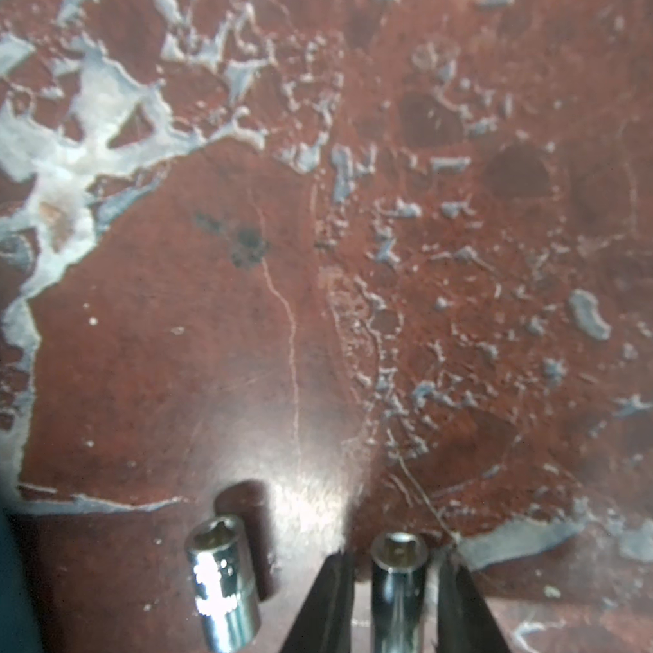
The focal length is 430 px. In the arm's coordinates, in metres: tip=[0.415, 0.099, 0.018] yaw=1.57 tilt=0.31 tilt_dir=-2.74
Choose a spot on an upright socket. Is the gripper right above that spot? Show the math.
Upright socket: at (398, 610)
Going straight down, the gripper lands at: (394, 575)
Error right in the image ≈ 0.001 m
Error up in the image ≈ -0.002 m
Image right, in the arm's axes = (cos(yaw), sin(yaw)) = (cos(1.57), sin(1.57)) = (0.001, 1.000)
Image up, in the arm's axes = (-sin(yaw), cos(yaw)) = (-1.000, 0.001)
Move = error right * image right + error up * image up = 0.001 * (0.001, 1.000) + (-0.002) * (-1.000, 0.001) = (0.002, 0.001) m
Target = tip + move = (0.415, 0.099) + (0.002, 0.001) = (0.417, 0.100) m
Length of the move = sqrt(0.002^2 + 0.001^2) = 0.002 m
Lined up (within 0.02 m)? 0.002 < 0.02, so yes
